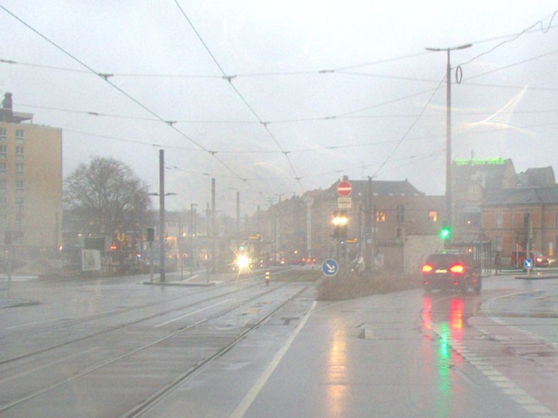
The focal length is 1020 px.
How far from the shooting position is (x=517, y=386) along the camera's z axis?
12211mm

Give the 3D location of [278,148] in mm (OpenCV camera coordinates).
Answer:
(3, -2325, 41485)

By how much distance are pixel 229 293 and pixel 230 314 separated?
28.0 inches

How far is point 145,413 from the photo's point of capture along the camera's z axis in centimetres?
1017

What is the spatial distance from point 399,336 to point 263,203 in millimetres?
6704

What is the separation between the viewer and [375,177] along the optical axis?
1458 inches

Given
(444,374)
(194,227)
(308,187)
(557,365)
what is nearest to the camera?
(557,365)

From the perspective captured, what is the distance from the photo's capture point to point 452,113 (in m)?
40.7

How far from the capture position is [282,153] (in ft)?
136

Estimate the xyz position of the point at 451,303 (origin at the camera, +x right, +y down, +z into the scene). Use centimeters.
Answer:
(722, 378, 4225)

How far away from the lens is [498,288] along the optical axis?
62734 millimetres

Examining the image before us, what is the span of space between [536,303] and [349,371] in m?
28.8

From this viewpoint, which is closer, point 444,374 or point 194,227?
point 444,374

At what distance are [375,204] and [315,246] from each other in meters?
2.64

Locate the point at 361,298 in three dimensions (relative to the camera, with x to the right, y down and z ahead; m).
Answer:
(2.98, 3.10, 36.92)

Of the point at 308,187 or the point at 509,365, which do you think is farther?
the point at 308,187

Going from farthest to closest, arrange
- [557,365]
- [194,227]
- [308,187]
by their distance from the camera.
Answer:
[194,227], [308,187], [557,365]

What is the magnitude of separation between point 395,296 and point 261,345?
5125 millimetres

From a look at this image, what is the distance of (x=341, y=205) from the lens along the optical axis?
4140 cm

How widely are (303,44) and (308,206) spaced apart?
718 centimetres

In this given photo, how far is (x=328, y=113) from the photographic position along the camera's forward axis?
41.3 metres

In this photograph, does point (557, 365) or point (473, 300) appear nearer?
point (557, 365)

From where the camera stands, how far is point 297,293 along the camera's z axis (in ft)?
121
